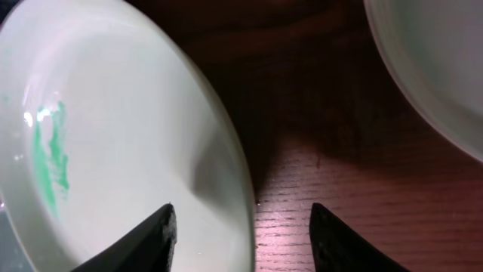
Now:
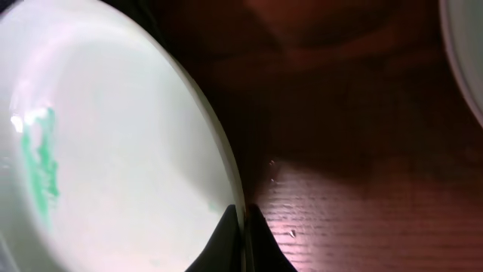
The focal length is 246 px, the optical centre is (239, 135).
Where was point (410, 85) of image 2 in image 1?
[350, 58]
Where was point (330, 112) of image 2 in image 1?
[282, 86]
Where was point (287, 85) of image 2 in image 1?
[242, 62]
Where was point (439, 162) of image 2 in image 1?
[377, 128]
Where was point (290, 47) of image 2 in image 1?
[243, 28]
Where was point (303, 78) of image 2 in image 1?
[257, 55]
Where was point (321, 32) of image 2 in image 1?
[270, 13]
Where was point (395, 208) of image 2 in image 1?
[343, 171]
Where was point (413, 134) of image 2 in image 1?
[355, 103]
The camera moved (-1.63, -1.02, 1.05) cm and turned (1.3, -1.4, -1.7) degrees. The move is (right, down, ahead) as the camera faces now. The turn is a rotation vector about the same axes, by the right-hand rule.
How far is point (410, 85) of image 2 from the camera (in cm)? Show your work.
Same point in image 1: (350, 58)
Lens distortion: small
Without the rotation = (350, 58) rotated by (-1.3, 1.4, 1.7) degrees = (359, 67)
Disparity in x = 359 − 410 = -51 px
Pixels from centre = 359 − 239 = 120 px
Depth = (focal length × move right − pixels from centre × move ahead) ÷ disparity = (246 × (-1.63) − 120 × 1.05) ÷ (-51) = (-400.98 − 126) ÷ (-51) = -526.98 ÷ (-51) = 10.3 cm
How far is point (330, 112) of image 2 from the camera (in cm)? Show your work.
Same point in image 1: (282, 86)
Lens distortion: small
Without the rotation = (282, 86) rotated by (-1.3, 1.4, 1.7) degrees = (289, 93)
Disparity in x = 289 − 330 = -41 px
Pixels from centre = 289 − 239 = 50 px
Depth = (focal length × move right − pixels from centre × move ahead) ÷ disparity = (246 × (-1.63) − 50 × 1.05) ÷ (-41) = (-400.98 − 52.5) ÷ (-41) = -453.48 ÷ (-41) = 11.1 cm
